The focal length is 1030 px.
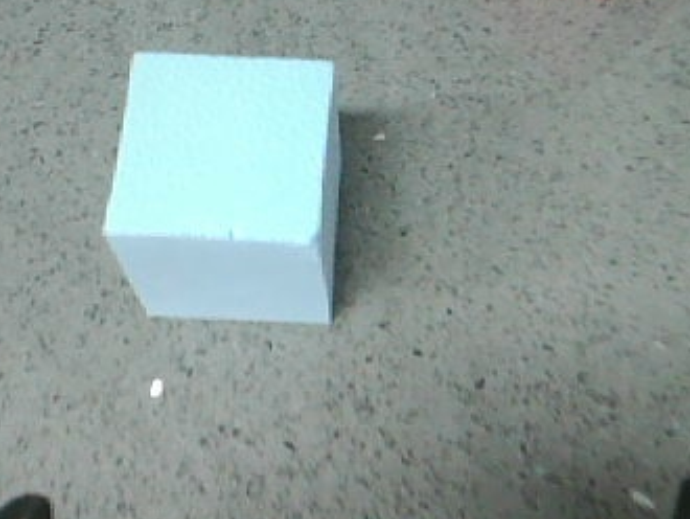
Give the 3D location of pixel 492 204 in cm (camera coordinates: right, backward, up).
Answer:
(5.0, -34.7, 1.9)

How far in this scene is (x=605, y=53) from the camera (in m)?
0.370

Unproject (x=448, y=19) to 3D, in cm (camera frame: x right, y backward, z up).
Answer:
(3.8, -38.0, 8.8)

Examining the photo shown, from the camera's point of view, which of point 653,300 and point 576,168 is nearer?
point 653,300

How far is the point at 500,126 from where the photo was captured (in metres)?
0.360

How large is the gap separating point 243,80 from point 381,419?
0.111 metres

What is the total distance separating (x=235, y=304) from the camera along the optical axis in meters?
0.321

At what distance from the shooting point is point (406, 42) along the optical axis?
37.6cm

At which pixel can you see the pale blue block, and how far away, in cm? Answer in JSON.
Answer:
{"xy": [222, 187], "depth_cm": 28.6}

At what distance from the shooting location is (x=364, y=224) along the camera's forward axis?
347mm

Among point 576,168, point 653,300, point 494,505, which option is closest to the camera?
point 494,505

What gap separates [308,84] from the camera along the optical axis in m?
0.300

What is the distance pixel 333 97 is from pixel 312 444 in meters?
0.106

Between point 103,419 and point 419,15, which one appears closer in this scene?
point 103,419

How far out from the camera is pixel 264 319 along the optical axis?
1.095 feet

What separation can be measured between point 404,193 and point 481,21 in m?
0.076

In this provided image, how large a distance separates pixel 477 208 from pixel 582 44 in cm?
7.6

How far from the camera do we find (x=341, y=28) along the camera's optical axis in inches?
14.99
